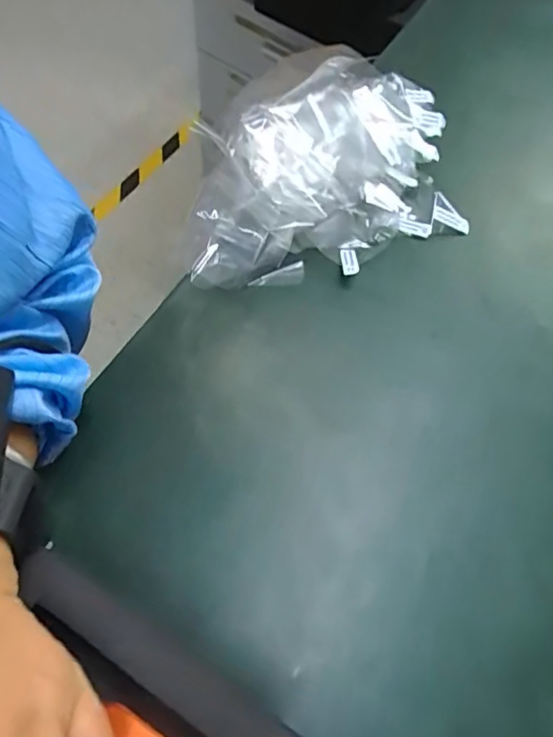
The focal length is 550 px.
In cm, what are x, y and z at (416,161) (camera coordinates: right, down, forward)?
(9.9, -14.7, 38.9)

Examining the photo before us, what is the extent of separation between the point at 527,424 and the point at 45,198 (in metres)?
0.299

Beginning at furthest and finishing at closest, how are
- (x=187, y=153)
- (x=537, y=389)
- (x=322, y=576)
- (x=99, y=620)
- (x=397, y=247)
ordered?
(x=187, y=153) → (x=397, y=247) → (x=537, y=389) → (x=322, y=576) → (x=99, y=620)

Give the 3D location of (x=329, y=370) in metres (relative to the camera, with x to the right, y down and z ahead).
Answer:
(0.034, 0.001, 0.349)

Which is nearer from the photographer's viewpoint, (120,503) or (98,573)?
(98,573)

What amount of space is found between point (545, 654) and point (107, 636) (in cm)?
20.8

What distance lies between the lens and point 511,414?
1.093ft

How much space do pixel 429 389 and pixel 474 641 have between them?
14.1 centimetres

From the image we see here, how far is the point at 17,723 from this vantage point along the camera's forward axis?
0.182 metres

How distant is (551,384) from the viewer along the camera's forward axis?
0.347 m

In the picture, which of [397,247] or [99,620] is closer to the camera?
[99,620]

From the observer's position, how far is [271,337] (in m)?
0.359

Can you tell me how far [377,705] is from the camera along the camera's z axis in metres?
0.252

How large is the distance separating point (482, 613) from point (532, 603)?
26mm

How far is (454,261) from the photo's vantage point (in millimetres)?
387

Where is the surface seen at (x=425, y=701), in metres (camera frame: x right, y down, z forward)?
(0.070, 0.155, 0.256)

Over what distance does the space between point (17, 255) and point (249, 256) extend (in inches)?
5.92

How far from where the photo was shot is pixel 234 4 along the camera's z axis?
2.678ft

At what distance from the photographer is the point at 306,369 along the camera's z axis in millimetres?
347

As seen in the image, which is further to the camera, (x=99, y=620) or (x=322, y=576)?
(x=322, y=576)

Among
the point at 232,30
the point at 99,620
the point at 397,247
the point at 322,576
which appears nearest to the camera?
the point at 99,620

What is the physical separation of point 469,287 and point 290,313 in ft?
0.418

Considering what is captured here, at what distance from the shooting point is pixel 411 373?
1.141ft
